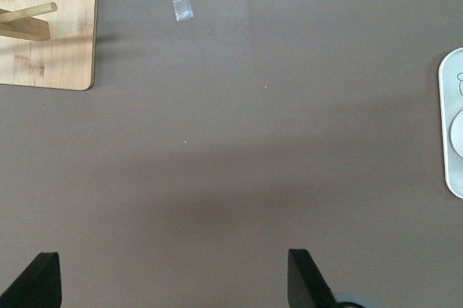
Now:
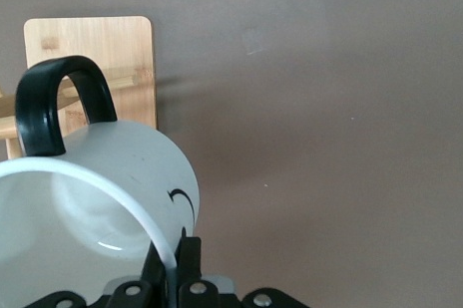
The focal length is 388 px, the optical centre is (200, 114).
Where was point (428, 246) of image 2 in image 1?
[330, 215]
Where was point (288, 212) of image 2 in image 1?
[204, 169]
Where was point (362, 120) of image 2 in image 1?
[274, 89]
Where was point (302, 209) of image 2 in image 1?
[217, 168]
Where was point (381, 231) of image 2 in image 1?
[287, 196]
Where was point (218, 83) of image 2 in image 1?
[149, 43]
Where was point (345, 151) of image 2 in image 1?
[258, 116]
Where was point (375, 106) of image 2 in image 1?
[286, 77]
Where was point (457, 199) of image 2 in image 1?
[357, 172]
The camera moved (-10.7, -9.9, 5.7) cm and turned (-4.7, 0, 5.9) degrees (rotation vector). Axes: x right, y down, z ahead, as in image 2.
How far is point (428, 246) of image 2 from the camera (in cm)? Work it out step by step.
Match in image 1: (330, 215)
Lens distortion: small
Corrected for the turn = (330, 215) rotated by (4.7, 0, -5.9) degrees = (336, 168)
Disparity in x = 336 - 428 = -92 px
Pixels from centre = 336 - 200 = 136 px
Depth = (focal length * move right - pixels from centre * move ahead) / disparity = (388 * (-10.7) - 136 * 5.7) / (-92) = (-4151.6 - 775.2) / (-92) = -4926.8 / (-92) = 53.6 cm
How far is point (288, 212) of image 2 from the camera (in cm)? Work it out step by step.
Match in image 1: (204, 169)
Lens distortion: small
Corrected for the turn = (204, 169) rotated by (4.7, 0, -5.9) degrees = (208, 136)
Disparity in x = 208 - 288 = -80 px
Pixels from centre = 208 - 200 = 8 px
Depth = (focal length * move right - pixels from centre * move ahead) / disparity = (388 * (-10.7) - 8 * 5.7) / (-80) = (-4151.6 - 45.6) / (-80) = -4197.2 / (-80) = 52.5 cm
